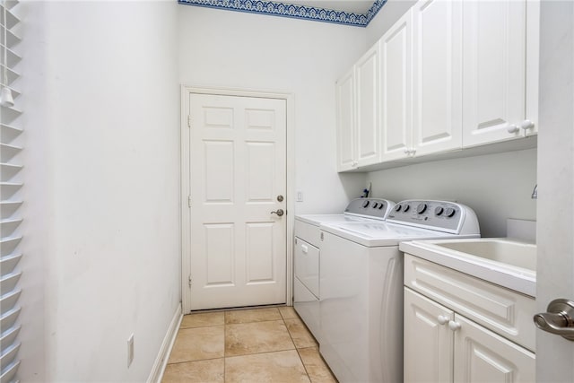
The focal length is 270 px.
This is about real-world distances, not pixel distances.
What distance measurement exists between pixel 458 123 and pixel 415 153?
337 millimetres

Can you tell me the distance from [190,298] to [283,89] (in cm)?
217

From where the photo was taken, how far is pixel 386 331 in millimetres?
1255

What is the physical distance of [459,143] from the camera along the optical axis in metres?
1.30

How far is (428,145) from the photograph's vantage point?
1517mm

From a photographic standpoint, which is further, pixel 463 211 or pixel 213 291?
pixel 213 291

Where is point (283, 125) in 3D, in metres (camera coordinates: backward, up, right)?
(-2.66, 0.65, -0.03)

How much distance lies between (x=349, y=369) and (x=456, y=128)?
1322 millimetres

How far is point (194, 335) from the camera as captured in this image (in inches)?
83.0

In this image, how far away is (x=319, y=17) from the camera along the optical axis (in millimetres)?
2723

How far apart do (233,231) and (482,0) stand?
2.29m

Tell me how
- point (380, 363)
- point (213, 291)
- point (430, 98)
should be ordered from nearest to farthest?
1. point (380, 363)
2. point (430, 98)
3. point (213, 291)

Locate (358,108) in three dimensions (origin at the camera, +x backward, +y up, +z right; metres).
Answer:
(-2.25, 0.68, 0.59)

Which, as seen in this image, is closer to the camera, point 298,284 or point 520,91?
point 520,91

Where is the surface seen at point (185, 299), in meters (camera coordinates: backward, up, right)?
(-2.47, -0.98, -0.93)

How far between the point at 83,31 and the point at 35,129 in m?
0.37

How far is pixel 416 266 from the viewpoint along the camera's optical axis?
3.83ft

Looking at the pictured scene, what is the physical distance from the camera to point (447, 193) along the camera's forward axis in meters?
1.78

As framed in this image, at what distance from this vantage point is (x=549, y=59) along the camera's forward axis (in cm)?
45

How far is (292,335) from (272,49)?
8.40 ft

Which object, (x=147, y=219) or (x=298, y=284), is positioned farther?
(x=298, y=284)

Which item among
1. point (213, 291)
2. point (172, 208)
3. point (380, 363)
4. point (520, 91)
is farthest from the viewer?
point (213, 291)

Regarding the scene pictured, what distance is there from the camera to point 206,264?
2.53 meters
